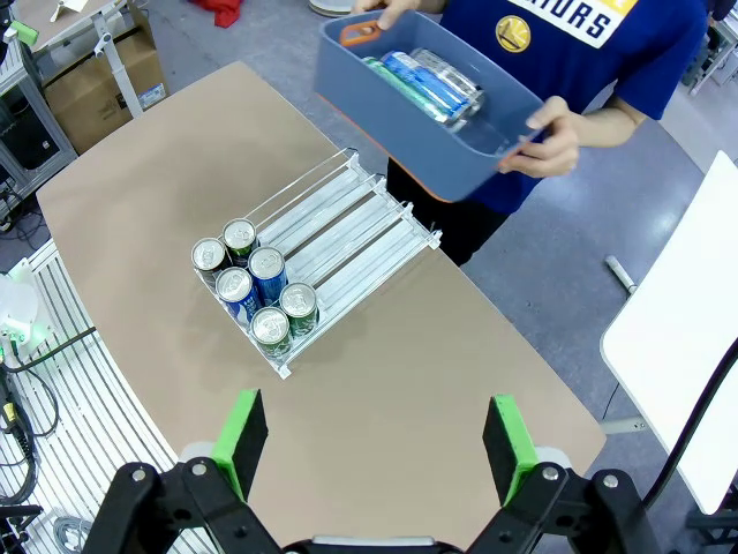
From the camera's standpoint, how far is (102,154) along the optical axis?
761mm

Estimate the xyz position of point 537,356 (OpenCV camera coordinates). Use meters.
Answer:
(0.318, 0.123, 0.720)

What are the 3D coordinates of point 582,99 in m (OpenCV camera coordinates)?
(0.347, -0.305, 0.554)

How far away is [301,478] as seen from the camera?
0.607 meters

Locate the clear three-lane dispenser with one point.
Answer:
(347, 225)

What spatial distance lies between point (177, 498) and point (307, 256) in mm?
642

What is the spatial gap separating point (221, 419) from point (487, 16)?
2.544 feet

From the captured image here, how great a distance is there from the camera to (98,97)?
1507mm

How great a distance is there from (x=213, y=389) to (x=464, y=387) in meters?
0.421

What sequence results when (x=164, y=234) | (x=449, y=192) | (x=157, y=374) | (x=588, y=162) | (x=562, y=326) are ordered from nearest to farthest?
(x=449, y=192), (x=157, y=374), (x=164, y=234), (x=562, y=326), (x=588, y=162)

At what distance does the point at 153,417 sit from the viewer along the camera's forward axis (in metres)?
0.606

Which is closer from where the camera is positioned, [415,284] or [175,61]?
[415,284]

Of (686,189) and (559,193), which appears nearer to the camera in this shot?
(559,193)

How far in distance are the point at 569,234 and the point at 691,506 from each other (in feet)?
5.554

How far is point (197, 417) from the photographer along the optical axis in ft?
2.028

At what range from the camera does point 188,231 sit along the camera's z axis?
72.6 cm

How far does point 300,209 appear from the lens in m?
0.760

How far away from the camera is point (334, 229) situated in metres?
0.754
